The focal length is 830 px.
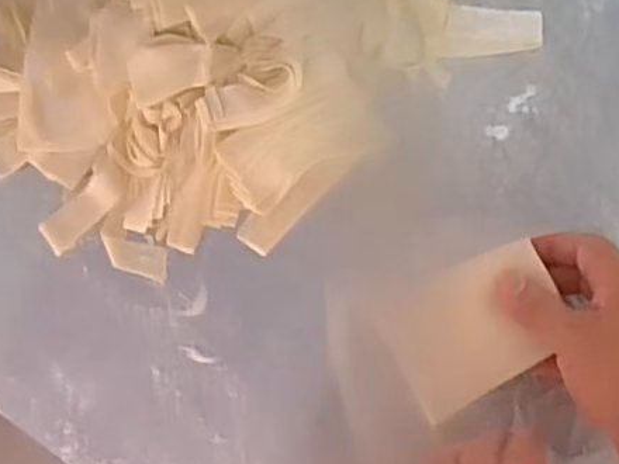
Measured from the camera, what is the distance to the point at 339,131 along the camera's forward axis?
1.821 feet

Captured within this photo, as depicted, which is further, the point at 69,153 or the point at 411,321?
the point at 69,153

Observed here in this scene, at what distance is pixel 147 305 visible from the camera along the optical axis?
1.828 ft

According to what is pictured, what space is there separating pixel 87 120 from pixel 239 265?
145 millimetres

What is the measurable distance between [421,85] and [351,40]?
5.7 cm

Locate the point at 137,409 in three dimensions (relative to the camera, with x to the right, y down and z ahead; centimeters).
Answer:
(-11.5, 11.9, 54.5)

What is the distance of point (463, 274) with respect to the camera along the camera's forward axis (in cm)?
51.1

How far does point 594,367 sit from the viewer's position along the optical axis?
1.384ft

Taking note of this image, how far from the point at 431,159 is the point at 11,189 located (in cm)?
29.2

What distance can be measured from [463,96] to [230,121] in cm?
16.3

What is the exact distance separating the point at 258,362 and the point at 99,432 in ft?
0.380

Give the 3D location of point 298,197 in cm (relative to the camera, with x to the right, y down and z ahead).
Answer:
(-0.7, -2.3, 55.5)

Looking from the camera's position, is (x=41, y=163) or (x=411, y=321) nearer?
(x=411, y=321)

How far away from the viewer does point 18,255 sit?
1.870 ft

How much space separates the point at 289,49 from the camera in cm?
54.2

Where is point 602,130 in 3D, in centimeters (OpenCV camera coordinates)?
(19.8, -6.9, 56.6)

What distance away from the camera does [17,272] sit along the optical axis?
0.568m

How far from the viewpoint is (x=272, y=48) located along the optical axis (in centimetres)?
54.1

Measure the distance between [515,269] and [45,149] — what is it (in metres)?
0.323

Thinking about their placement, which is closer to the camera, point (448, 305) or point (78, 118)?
point (448, 305)

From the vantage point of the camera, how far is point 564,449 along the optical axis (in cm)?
50.4
